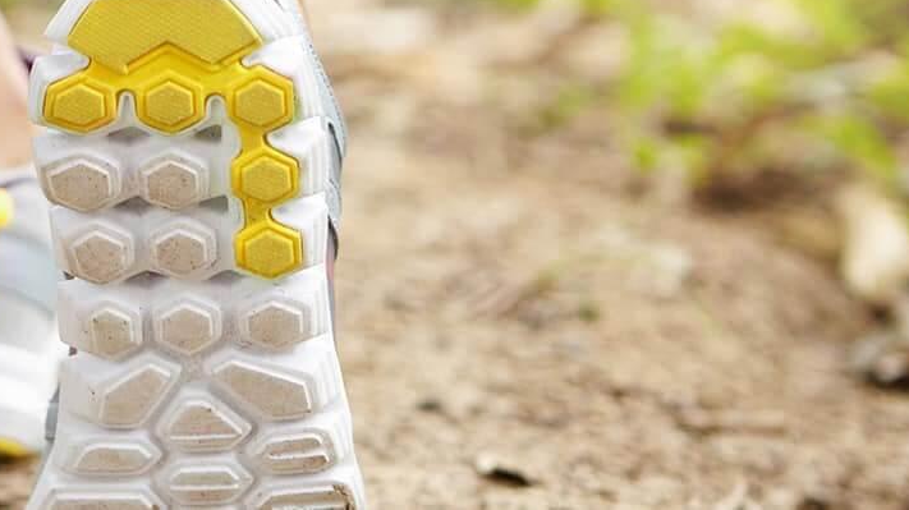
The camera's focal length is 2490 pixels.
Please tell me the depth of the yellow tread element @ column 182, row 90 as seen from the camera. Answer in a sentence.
From the lens, the yellow tread element @ column 182, row 90 is about 24.7 in away.
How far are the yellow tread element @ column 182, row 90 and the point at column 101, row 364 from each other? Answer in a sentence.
The straight-line distance between the yellow tread element @ column 182, row 90 and the point at column 101, row 364 is 3.3 in.
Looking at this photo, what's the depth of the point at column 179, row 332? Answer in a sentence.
Seen from the camera, the point at column 179, row 332 lies at a depth of 25.7 in.
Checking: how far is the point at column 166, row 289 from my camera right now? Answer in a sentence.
The camera's distance to the point at column 166, row 289 comes out to 25.8 in.
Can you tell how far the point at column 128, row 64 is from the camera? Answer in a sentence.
The depth of the point at column 128, row 64 is 24.8 in.
